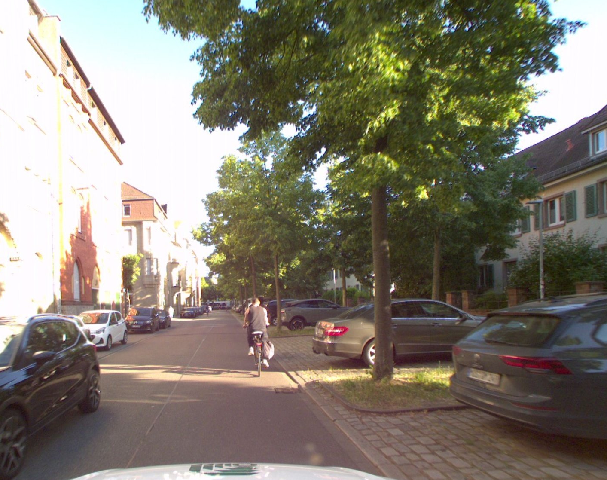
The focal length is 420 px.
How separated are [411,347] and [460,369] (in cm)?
451

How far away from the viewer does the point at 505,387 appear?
4.39 metres

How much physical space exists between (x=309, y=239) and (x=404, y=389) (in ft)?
46.8

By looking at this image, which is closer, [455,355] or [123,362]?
[455,355]

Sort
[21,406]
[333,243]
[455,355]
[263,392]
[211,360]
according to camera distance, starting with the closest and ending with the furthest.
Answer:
[21,406] → [455,355] → [263,392] → [211,360] → [333,243]

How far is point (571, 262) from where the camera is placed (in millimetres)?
17938

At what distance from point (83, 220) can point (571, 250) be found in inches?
888

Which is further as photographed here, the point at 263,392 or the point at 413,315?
the point at 413,315

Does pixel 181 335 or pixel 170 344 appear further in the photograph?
pixel 181 335

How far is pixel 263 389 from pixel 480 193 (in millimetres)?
11690

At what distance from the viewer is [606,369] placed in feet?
13.5

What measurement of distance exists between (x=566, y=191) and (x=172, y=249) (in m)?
51.8

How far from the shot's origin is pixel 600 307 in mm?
4510

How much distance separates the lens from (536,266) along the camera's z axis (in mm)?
18525

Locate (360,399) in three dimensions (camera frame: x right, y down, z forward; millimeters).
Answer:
(763, 2266, 6011)

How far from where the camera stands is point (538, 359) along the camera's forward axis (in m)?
4.24

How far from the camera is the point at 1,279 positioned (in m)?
13.2

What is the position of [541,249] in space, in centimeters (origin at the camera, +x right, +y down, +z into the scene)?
(965, 61, 2027)

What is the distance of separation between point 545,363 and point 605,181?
1985 cm

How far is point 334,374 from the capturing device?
826 centimetres

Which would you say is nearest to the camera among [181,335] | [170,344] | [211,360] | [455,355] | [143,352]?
[455,355]

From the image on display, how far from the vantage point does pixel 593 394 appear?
13.4 ft

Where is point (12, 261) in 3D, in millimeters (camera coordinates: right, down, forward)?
(-11021, 673, 13919)
